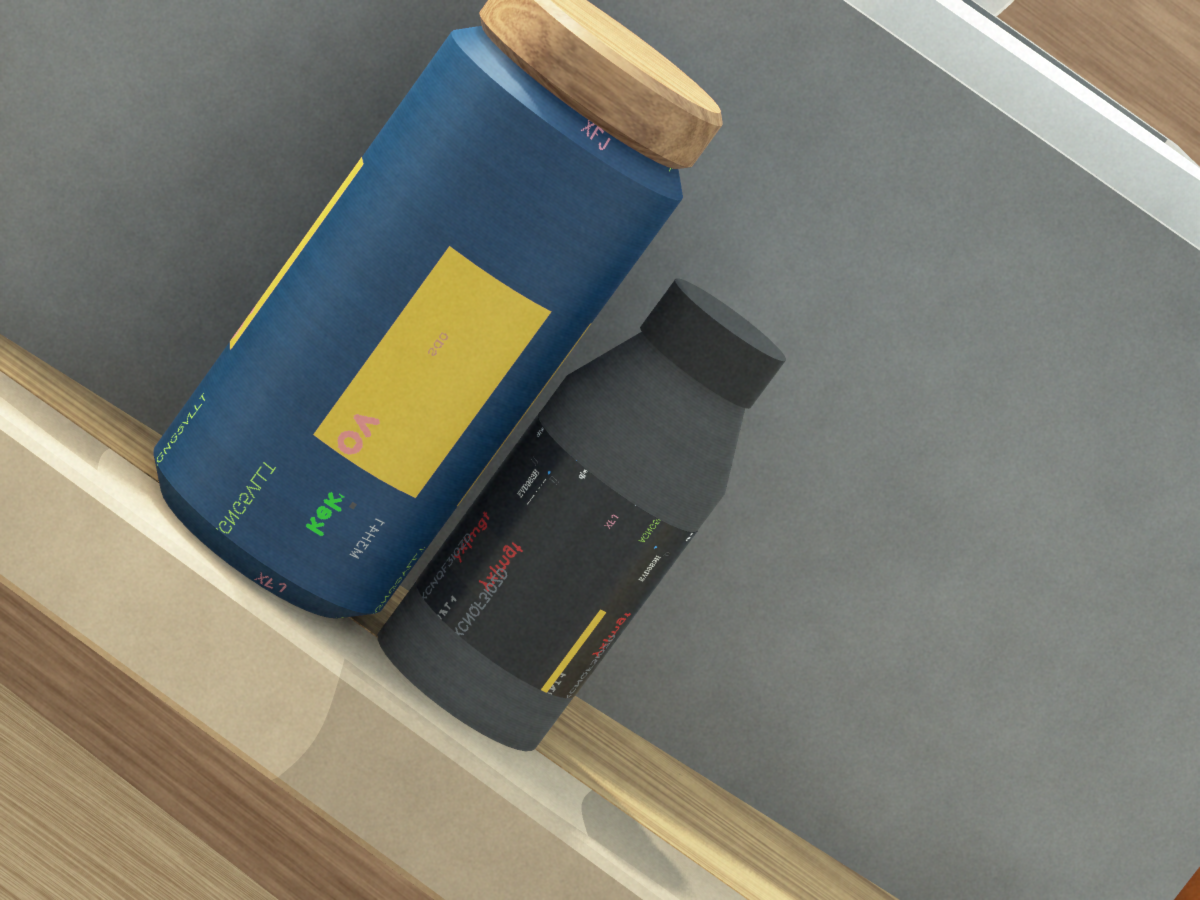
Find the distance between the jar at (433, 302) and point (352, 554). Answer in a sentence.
Point (352, 554) lies at a distance from the jar at (433, 302) of about 5.9 cm.
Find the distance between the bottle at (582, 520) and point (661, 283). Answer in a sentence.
Point (661, 283) lies at a distance from the bottle at (582, 520) of about 8.7 cm.
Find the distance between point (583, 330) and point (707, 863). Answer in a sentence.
Point (707, 863) lies at a distance from point (583, 330) of about 12.6 cm.
